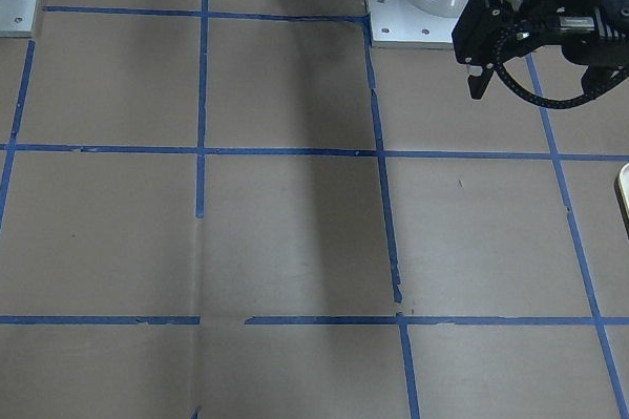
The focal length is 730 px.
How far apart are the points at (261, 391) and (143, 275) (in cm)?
19.7
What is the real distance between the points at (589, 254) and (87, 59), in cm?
72.2
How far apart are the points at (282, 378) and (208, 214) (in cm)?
22.6
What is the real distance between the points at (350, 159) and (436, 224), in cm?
14.2
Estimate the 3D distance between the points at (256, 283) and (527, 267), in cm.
33.6
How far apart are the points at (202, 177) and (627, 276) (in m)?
0.546
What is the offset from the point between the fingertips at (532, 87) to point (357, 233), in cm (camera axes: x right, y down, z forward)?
-9.3, 12.6, 34.0
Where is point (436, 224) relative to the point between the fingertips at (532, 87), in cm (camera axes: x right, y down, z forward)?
1.0, 11.5, 35.6
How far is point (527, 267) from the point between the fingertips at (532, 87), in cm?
38.3
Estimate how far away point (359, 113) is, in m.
1.014
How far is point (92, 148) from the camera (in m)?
0.965
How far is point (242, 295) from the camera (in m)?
0.871
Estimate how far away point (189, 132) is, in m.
0.988
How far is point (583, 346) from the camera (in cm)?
86.0
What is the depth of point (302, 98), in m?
1.027
